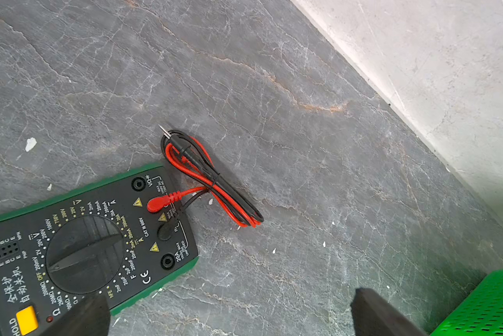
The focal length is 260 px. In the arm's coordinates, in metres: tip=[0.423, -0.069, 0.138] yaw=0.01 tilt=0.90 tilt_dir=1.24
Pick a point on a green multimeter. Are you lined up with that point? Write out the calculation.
Green multimeter: at (27, 272)
Spot straight below the gripper: (169, 286)
Gap right in the image ≈ -0.088 m
Gap up in the image ≈ 0.010 m
Image right, in the arm's axes = (cos(yaw), sin(yaw)) = (cos(0.01), sin(0.01)) = (1.000, 0.010)
Image up, in the arm's axes = (-sin(yaw), cos(yaw)) = (-0.010, 1.000)
Move = gap right · image right + gap up · image up = -0.088 · (1.000, 0.010) + 0.010 · (-0.010, 1.000) = (-0.088, 0.009) m
Goal = tip + move = (0.423, -0.069) + (-0.088, 0.009) = (0.335, -0.060) m
Length of the move = √((-0.088)² + 0.009²) = 0.088 m
Lined up (within 0.02 m)? 0.088 ≥ 0.02, so no
